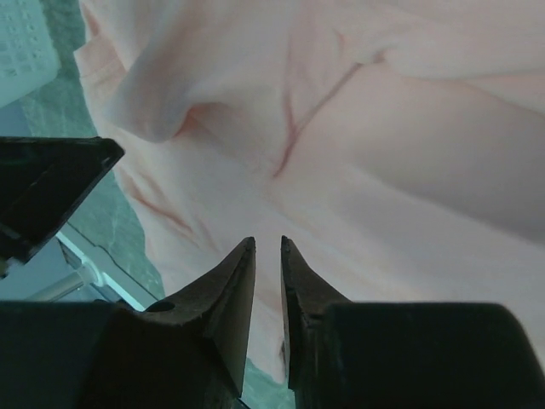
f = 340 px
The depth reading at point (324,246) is 21.8 centimeters.
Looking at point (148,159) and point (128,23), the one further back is point (148,159).
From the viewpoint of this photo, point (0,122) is 45.6 centimeters away.
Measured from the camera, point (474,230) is 15.4 centimeters away.
